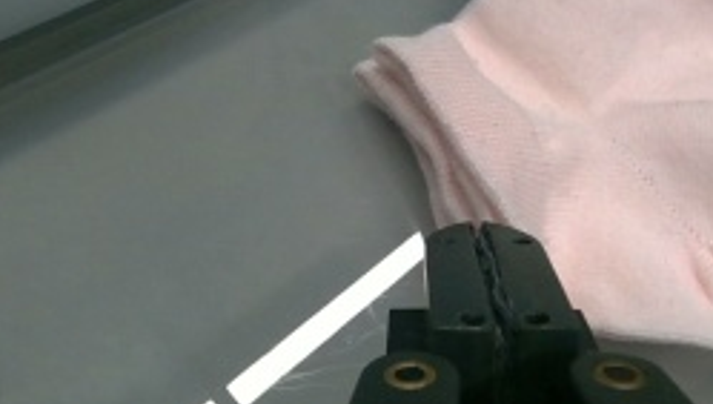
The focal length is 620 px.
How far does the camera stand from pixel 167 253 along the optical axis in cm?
12.4

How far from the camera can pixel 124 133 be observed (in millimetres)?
138

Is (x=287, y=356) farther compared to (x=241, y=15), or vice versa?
(x=241, y=15)

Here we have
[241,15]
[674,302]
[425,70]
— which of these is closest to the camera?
[674,302]

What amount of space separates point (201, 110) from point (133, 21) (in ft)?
0.100

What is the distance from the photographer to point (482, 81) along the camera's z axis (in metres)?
0.124

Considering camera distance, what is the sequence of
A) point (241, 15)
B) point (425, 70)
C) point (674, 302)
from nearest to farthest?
1. point (674, 302)
2. point (425, 70)
3. point (241, 15)

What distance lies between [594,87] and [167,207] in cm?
9.2

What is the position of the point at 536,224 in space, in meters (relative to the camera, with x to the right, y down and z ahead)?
(0.032, 0.004, 0.107)

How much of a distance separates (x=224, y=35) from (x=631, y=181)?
9.9cm

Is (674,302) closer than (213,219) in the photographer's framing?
Yes

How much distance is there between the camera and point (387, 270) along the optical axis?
0.126 metres

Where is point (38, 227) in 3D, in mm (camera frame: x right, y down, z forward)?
(-60, 5, 124)

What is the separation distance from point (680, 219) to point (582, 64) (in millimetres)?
41

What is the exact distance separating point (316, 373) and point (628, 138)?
0.076 metres

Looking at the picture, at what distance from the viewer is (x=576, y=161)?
0.383 feet

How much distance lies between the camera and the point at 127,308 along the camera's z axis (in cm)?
11.7

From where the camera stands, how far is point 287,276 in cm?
12.3

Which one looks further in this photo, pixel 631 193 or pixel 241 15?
pixel 241 15

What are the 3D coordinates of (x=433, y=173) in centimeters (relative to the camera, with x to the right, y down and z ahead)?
(1.5, -0.6, 12.1)

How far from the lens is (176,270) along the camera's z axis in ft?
0.400

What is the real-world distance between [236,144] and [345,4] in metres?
0.052

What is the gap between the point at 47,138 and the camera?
0.135 metres
